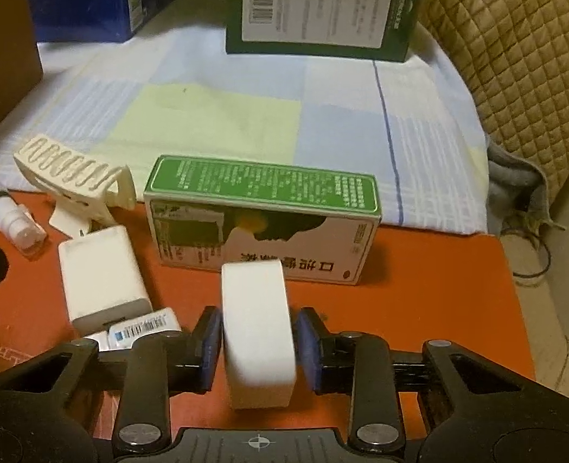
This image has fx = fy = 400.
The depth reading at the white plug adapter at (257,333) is 134 mm.
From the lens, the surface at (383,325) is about 213 mm away.
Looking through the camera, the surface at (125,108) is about 316 mm away.
